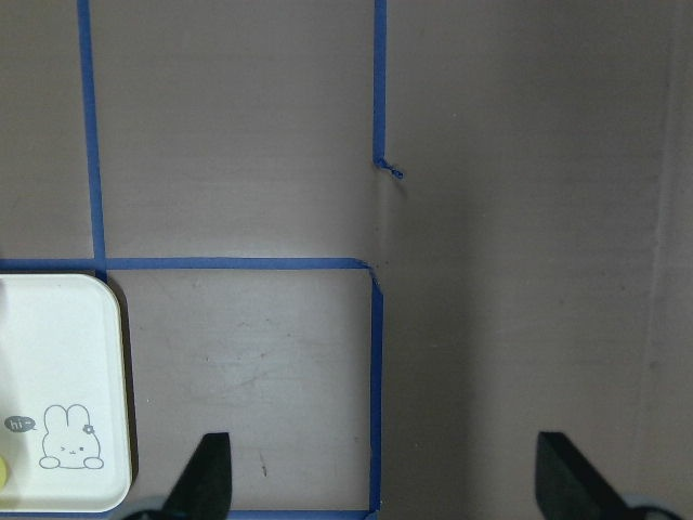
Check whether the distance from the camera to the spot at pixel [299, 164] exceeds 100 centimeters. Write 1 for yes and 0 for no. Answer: 0
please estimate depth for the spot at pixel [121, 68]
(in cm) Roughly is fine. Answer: 41 centimeters
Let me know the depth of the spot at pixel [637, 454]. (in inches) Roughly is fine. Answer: 18 inches
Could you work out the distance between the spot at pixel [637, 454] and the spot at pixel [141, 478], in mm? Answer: 456 millimeters
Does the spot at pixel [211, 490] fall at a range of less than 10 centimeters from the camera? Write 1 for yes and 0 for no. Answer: 0
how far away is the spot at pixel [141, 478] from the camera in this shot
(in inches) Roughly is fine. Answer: 18 inches
